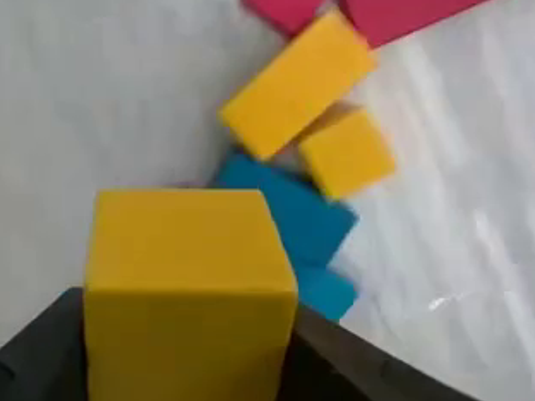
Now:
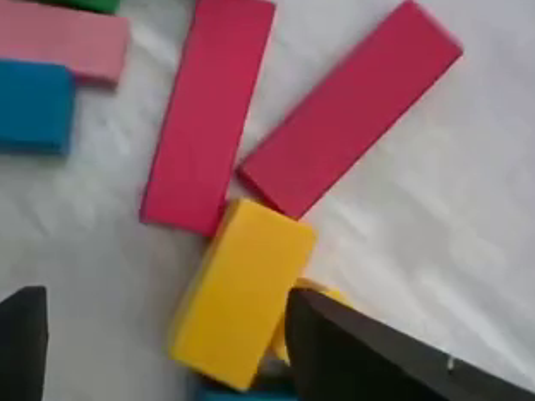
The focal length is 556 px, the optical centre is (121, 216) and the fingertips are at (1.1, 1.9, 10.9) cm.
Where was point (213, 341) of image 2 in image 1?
[252, 119]
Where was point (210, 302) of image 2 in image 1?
[262, 89]
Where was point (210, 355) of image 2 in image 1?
[246, 127]
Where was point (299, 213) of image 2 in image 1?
[373, 44]
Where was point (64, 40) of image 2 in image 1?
out of view
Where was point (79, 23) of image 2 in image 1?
out of view
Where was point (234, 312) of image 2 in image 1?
[280, 102]
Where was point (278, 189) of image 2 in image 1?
[368, 17]
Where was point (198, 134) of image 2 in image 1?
out of view
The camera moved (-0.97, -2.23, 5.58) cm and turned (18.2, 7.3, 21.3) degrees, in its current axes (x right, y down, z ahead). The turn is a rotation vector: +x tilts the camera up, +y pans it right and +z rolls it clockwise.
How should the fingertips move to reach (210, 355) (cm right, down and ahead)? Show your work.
In image 1: (246, 127)
Lens distortion: small
With the camera's turn undone = (246, 127) rotated by (-18.2, -7.3, -21.3) degrees = (166, 276)
Shift in y = 276 - 355 = -79 px
Pixels from centre = 276 - 216 = 60 px
Depth = (focal length * move down - pixels from centre * move ahead) / shift = (556 * (-2.23) - 60 * 5.58) / (-79) = (-1239.88 - 334.8) / (-79) = -1574.68 / (-79) = 19.9 cm
Right of the camera = (x - centre x) * depth / focal length = (210 - 121) * 19.9 / 556 = 3.2 cm
Down from the camera = (y - centre y) * depth / focal length = (355 - 216) * 19.9 / 556 = 5.0 cm
From the fingertips = (right, down, depth) - fingertips = (3.2, 5.0, 19.9) - (1.1, 1.9, 10.9) = (2.1, 3.1, 9.0) cm
If I closed now, would that point be between the fingertips? no
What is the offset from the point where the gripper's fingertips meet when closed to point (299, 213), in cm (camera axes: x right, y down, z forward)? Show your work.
In image 1: (373, 44)
Lens distortion: small
With the camera's turn undone = (373, 44) rotated by (-18.2, -7.3, -21.3) degrees = (240, 167)
Shift in x = 240 - 299 = -59 px
Pixels from centre = 240 - 121 = 119 px
Depth = (focal length * move right - pixels from centre * move ahead) / shift = (556 * (-0.97) - 119 * 5.58) / (-59) = (-539.32 - 664.02) / (-59) = -1203.34 / (-59) = 20.4 cm
Right of the camera = (x - centre x) * depth / focal length = (299 - 121) * 20.4 / 556 = 6.5 cm
Down from the camera = (y - centre y) * depth / focal length = (213 - 216) * 20.4 / 556 = -0.1 cm
From the fingertips = (right, down, depth) - fingertips = (6.5, -0.1, 20.4) - (1.1, 1.9, 10.9) = (5.4, -2.0, 9.5) cm
If I closed now, would that point be between the fingertips? no
